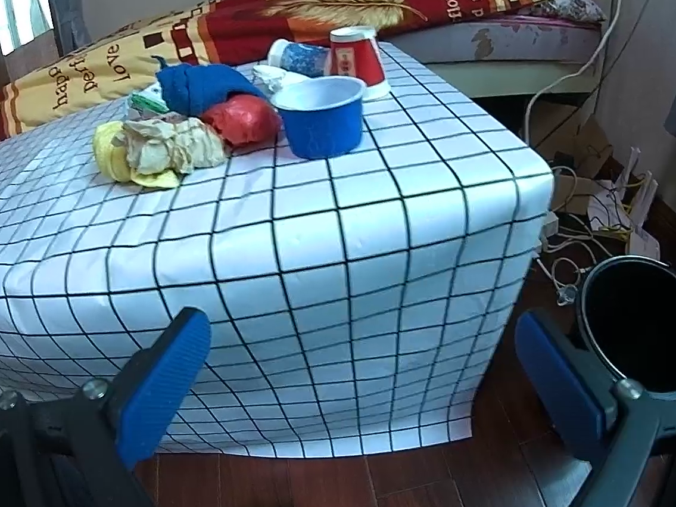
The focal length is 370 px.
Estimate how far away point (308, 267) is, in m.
0.245
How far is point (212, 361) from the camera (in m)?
0.289
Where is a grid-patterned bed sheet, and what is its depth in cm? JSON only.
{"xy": [358, 285], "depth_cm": 26.7}
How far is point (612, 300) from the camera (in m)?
0.470
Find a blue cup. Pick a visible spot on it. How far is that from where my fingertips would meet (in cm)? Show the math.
Where the fingertips would meet: at (358, 301), depth ≈ 13.1 cm
Blue cup: at (321, 111), depth ≈ 28.2 cm
Ahead = object depth − fingertip depth = 28.2 − 13.1 = 15.1 cm
Right of the fingertips ≈ -3.0 cm
Down from the fingertips ≈ -11.1 cm
Straight-line distance = √(ahead² + right² + down²) = √(15.1² + (-3.0)² + (-11.1)²) = 19.0 cm
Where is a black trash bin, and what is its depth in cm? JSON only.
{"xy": [642, 320], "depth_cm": 44.8}
